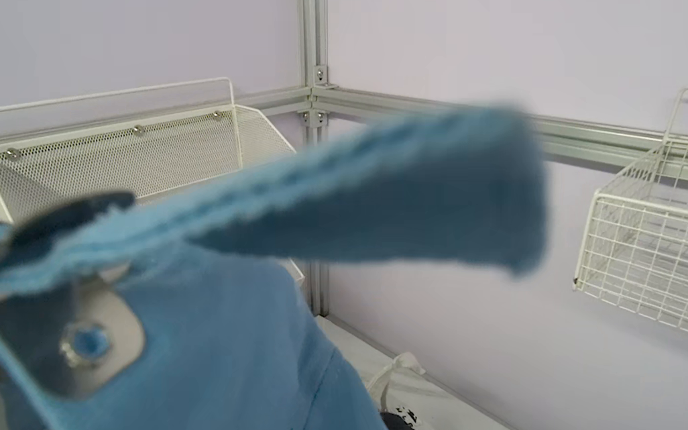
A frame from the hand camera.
What's the range from the camera to the spot at <404, 5> in meters? Just the number. 0.627
Estimate the distance between the camera and the spot at <546, 23>. I need it in meters. Just the number. 0.509
Need to know the nearer one: the spot at <129, 349> or the spot at <654, 351>. spot at <129, 349>
From where this photo was taken, how far away is the spot at <434, 95> in meters? Just the number. 0.624
Need depth of the spot at <682, 422> from the camera. I need it in meters. Just the number. 0.502
So how far away from us is the spot at <649, 21> in this picture in meters? Just the number. 0.448
